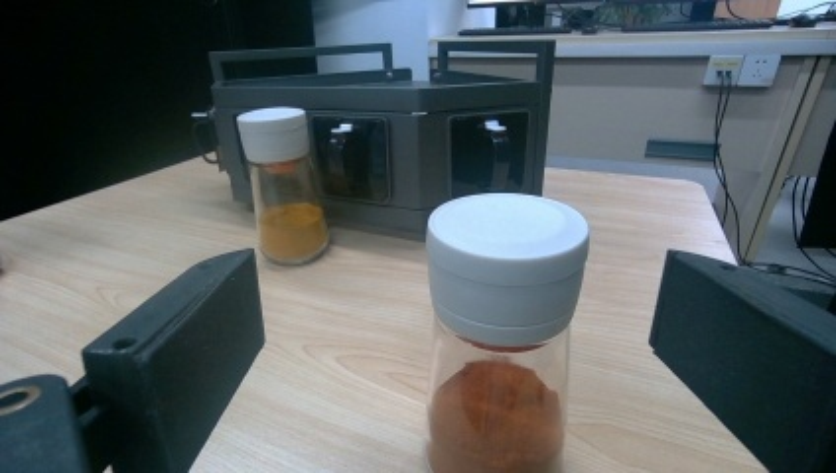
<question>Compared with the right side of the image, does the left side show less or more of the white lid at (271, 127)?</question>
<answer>More.</answer>
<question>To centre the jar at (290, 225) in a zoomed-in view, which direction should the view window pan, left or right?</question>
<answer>Left.</answer>
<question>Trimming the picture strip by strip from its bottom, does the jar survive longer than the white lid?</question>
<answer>No.</answer>
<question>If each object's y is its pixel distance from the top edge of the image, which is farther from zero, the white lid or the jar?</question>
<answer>The jar.</answer>
